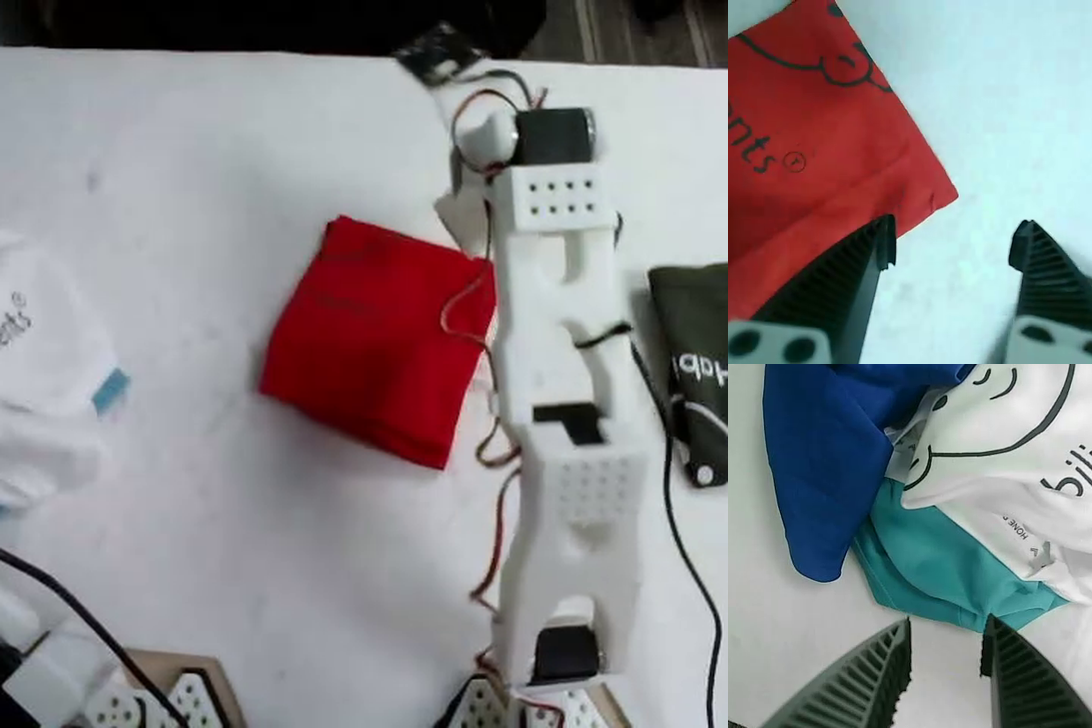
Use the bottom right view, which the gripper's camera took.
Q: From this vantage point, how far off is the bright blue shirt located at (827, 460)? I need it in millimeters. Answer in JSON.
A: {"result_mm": 237}
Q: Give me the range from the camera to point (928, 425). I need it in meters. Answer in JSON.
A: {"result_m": 0.196}
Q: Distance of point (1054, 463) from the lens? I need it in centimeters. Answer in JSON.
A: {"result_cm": 17.3}
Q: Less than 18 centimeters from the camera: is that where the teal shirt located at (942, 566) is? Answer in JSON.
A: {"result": false}
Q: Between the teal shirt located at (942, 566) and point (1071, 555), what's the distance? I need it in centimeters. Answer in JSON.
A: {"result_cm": 7.7}
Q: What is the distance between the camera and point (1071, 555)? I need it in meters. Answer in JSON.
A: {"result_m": 0.208}
